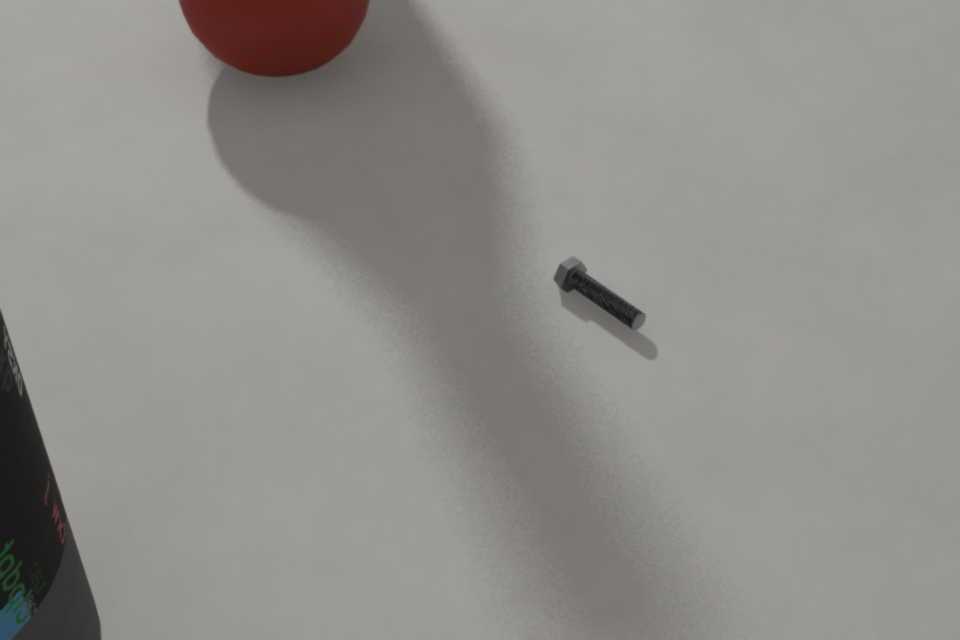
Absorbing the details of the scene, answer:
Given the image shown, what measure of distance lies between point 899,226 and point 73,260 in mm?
260

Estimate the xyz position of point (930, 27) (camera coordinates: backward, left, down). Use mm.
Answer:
(-522, -173, -112)

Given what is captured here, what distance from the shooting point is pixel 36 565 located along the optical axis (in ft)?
0.900

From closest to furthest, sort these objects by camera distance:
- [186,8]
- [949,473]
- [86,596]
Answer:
[86,596] < [949,473] < [186,8]

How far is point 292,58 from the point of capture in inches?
18.50

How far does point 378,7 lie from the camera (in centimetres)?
53.3

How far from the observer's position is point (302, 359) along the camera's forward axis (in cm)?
38.9

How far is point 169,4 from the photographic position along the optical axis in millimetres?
534

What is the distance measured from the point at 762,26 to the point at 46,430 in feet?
1.011

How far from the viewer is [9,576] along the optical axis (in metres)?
0.266

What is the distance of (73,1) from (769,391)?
0.322 m

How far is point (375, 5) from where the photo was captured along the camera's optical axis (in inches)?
21.01

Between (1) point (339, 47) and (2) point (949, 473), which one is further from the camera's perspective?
(1) point (339, 47)

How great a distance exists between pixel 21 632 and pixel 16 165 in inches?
8.80

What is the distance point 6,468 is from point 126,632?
3.15 inches

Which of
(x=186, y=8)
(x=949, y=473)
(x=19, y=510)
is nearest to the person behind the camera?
(x=19, y=510)

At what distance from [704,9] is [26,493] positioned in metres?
0.355

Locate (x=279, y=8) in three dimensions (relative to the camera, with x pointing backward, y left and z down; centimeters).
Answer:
(-45.5, 6.7, -10.4)

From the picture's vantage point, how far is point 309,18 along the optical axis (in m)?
0.460

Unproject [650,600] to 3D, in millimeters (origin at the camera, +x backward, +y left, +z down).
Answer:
(-328, -41, 68)

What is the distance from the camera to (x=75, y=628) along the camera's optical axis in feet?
0.979

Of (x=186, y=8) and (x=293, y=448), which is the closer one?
(x=293, y=448)

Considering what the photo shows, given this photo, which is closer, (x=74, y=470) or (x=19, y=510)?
(x=19, y=510)
